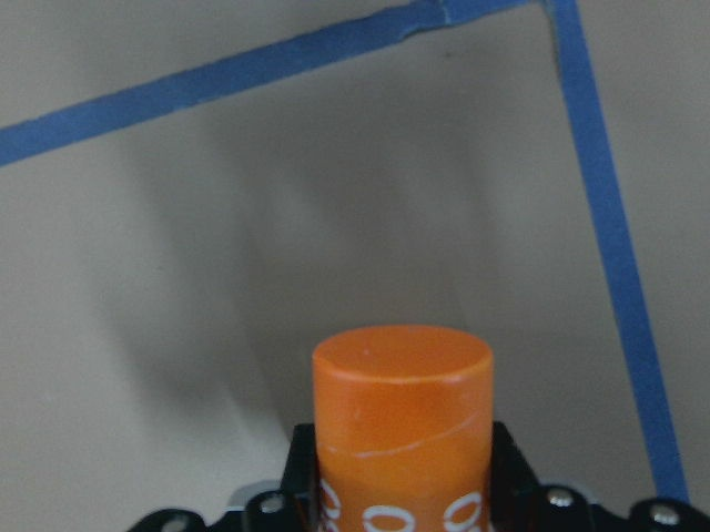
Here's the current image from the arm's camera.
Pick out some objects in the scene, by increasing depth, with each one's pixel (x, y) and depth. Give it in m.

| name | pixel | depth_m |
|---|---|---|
| blue tape | [234, 74] | 0.145 |
| blue tape | [578, 84] | 0.148 |

